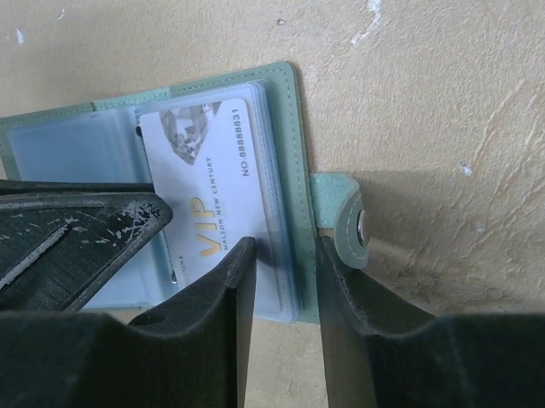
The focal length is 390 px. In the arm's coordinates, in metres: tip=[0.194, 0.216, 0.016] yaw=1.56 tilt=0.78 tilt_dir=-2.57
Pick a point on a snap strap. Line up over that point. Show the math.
Snap strap: at (354, 228)
Going straight down, the gripper lands at: (285, 244)
Error right in the image ~ 0.026 m
Error up in the image ~ 0.010 m
Image right, in the arm's axes = (cos(yaw), sin(yaw)) = (cos(1.56), sin(1.56)) = (0.011, 1.000)
Image up, in the arm's axes = (-sin(yaw), cos(yaw)) = (-1.000, 0.011)
Move = error right * image right + error up * image up = 0.026 * (0.011, 1.000) + 0.010 * (-1.000, 0.011) = (-0.010, 0.026) m
New position = tip + move = (0.194, 0.216) + (-0.010, 0.026) = (0.184, 0.242) m
Length of the move = sqrt((-0.010)**2 + 0.026**2) = 0.028 m
Lined up to begin with (within 0.02 m)? 0.028 >= 0.02, so no
